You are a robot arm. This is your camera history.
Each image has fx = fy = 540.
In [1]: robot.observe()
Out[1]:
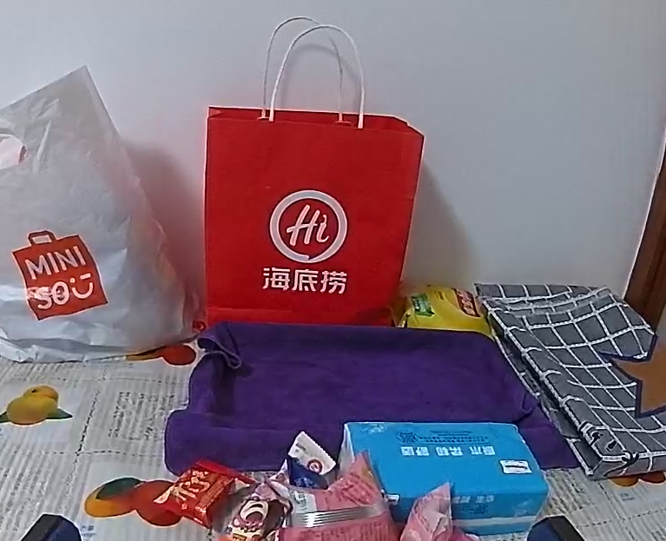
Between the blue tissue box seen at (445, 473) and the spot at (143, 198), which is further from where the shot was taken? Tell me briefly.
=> The spot at (143, 198), I'd say.
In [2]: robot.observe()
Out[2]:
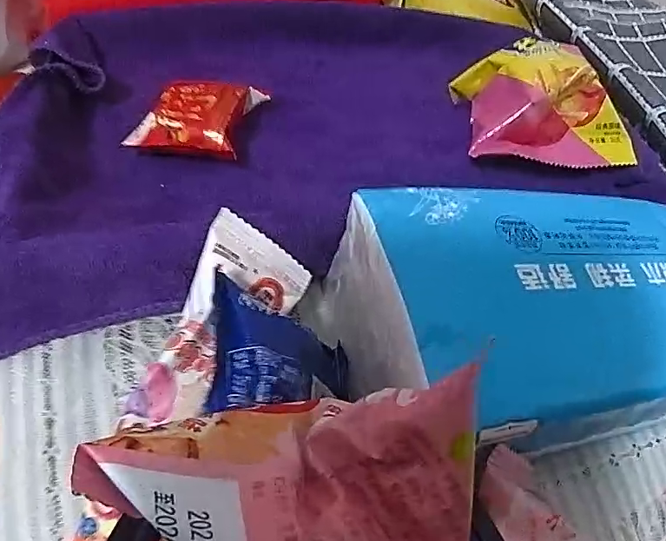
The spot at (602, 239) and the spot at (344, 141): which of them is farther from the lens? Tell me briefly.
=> the spot at (344, 141)
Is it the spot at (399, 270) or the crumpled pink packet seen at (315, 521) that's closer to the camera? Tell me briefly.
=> The crumpled pink packet seen at (315, 521) is in front.
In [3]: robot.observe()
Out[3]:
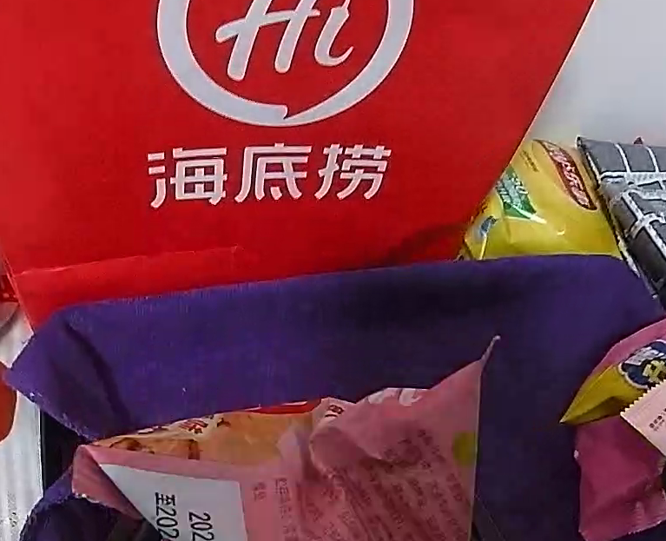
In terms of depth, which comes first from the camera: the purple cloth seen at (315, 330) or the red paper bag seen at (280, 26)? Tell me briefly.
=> The red paper bag is the nearer one.
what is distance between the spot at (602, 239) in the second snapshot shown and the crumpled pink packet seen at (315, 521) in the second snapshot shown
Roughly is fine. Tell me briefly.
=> The distance is about 14 centimetres.
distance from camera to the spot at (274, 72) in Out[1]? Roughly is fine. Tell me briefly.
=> Somewhere near 61 centimetres.
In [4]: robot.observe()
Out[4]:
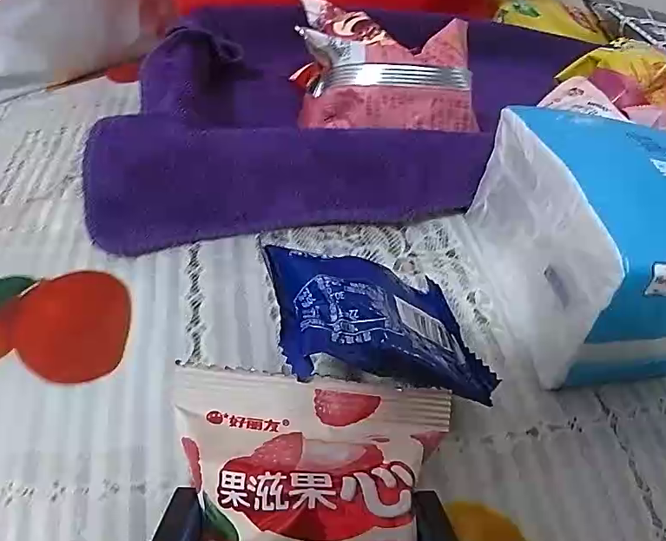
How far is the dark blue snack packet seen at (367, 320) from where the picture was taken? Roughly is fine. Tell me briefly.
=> Roughly 12 centimetres from the viewpoint.
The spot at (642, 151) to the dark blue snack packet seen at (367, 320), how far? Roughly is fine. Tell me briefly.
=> Straight line: 12 centimetres.
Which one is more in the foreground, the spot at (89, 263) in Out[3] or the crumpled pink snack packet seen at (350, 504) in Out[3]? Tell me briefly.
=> It's the crumpled pink snack packet seen at (350, 504) in Out[3].
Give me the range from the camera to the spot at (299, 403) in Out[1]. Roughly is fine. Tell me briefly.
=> I'd estimate 52 centimetres.
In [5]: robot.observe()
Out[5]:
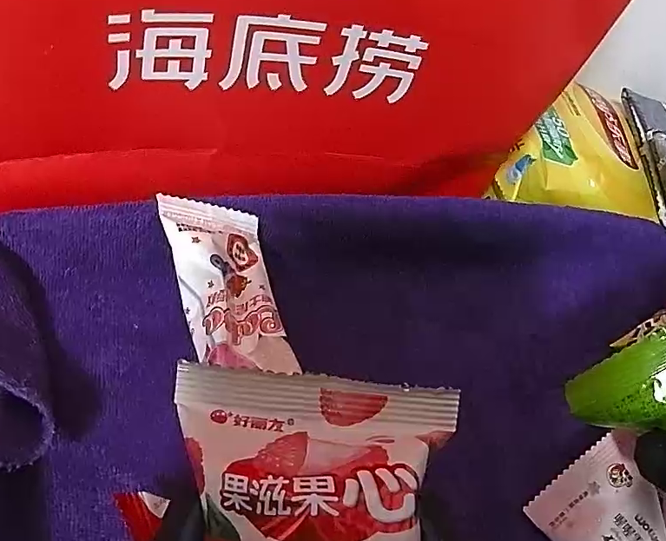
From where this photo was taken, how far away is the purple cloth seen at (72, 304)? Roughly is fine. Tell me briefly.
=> About 17 centimetres.
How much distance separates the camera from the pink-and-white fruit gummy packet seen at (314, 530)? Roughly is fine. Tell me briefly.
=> About 9 centimetres.
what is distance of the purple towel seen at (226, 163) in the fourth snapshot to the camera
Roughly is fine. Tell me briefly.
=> Looks like 18 centimetres.
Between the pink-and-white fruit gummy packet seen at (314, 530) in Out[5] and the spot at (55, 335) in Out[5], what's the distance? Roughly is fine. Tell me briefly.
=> Looks like 12 centimetres.
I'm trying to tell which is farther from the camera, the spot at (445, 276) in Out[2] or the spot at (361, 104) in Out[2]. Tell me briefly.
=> It's the spot at (361, 104) in Out[2].
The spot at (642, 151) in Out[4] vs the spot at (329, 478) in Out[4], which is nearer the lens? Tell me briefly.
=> The spot at (329, 478) in Out[4], by the look of it.
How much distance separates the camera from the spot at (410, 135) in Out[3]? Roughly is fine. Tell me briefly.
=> The spot at (410, 135) in Out[3] sits about 21 centimetres away.
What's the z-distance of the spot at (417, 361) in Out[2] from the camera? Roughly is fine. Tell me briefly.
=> Roughly 13 centimetres from the viewpoint.
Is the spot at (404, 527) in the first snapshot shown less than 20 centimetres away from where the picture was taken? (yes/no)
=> No.
